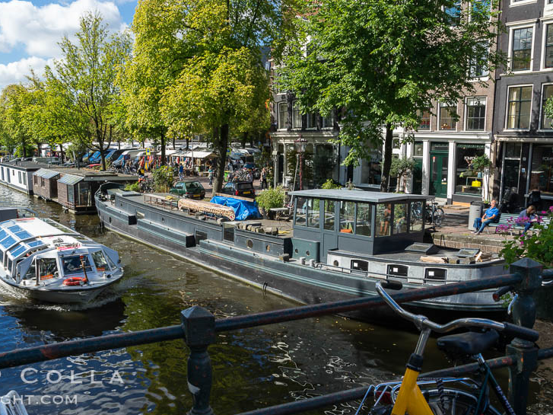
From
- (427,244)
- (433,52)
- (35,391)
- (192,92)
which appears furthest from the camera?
(192,92)

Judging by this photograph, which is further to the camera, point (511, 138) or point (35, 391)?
point (511, 138)

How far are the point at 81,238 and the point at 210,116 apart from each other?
10.5m

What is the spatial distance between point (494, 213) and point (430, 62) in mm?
6263

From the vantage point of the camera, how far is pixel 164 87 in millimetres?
28251

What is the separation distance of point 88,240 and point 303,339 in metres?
9.35

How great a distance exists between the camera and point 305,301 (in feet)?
54.8

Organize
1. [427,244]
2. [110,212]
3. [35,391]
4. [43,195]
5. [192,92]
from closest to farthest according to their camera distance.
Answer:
1. [35,391]
2. [427,244]
3. [192,92]
4. [110,212]
5. [43,195]

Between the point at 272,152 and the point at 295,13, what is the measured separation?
1159cm

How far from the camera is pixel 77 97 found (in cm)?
4360

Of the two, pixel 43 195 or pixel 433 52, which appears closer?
pixel 433 52

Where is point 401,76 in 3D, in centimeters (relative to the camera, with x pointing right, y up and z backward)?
(479, 504, -2029)

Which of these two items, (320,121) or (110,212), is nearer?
(110,212)

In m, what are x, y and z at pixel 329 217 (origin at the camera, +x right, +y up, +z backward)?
(1.68, -0.32, -16.53)

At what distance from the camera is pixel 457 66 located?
20.2 metres

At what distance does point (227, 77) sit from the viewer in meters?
25.7

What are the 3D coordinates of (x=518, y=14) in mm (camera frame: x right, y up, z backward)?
(11721, 9391, -25971)

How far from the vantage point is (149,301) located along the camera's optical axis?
58.1 ft

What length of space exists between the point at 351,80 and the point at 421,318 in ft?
61.5

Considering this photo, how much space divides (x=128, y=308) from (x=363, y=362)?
27.0ft

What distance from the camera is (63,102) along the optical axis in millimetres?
42817

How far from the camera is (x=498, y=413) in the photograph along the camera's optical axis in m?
2.60

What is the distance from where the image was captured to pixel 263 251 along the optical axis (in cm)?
1862
